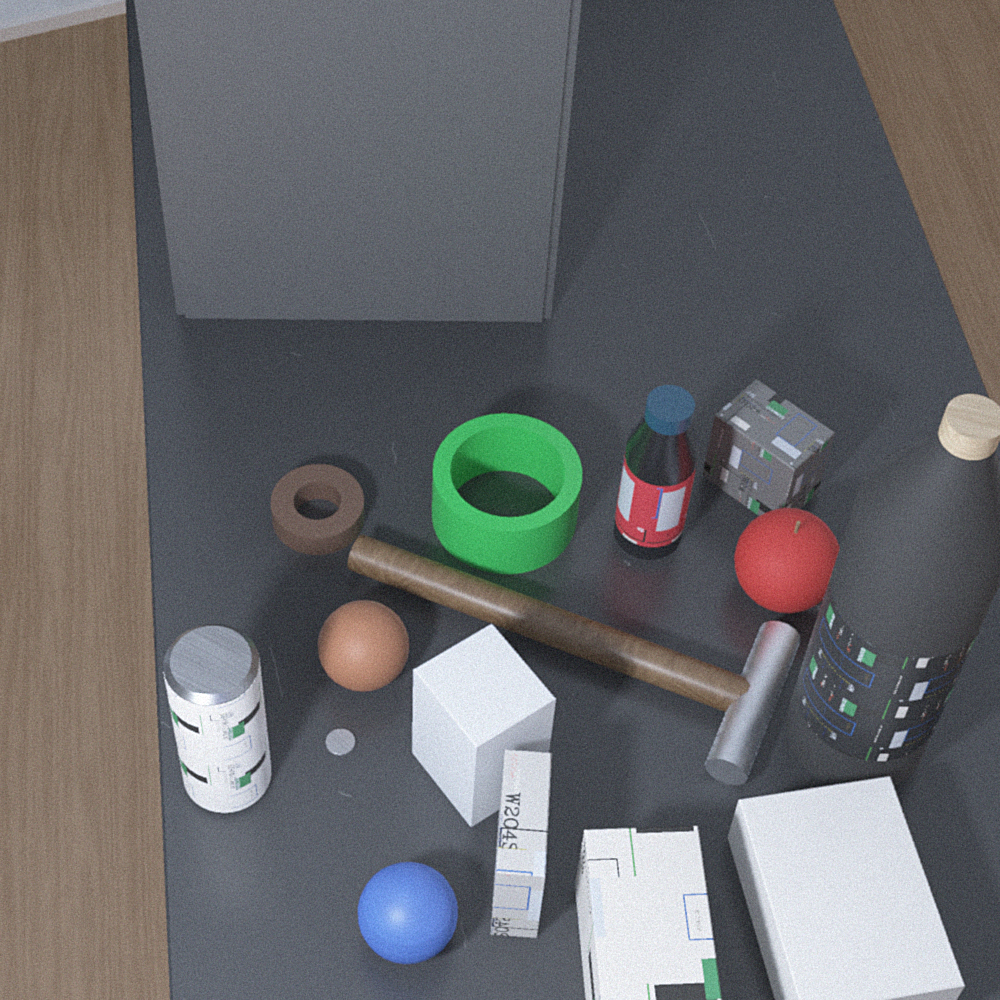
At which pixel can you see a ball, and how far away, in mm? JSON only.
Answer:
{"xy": [407, 912], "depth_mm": 1047}

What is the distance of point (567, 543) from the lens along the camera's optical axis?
1.268m

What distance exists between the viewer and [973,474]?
0.957 m

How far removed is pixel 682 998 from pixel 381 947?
171 millimetres

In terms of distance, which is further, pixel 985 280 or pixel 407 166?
pixel 985 280

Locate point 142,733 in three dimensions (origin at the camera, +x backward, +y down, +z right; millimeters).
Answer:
(-2210, 273, -418)

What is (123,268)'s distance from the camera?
104.59 inches

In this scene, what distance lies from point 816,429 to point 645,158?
0.348 m

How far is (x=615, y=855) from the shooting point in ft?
3.460

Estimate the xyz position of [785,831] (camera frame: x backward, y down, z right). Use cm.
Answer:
(-109.4, 19.2, 16.5)

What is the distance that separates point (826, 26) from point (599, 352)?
0.431 meters

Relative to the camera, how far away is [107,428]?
2.482 meters

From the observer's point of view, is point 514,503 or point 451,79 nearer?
point 451,79

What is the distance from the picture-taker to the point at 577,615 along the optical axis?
1209mm

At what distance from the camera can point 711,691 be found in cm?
118.1

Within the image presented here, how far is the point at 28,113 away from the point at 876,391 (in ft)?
6.039

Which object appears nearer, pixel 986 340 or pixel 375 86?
pixel 375 86

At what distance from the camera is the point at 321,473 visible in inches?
50.16
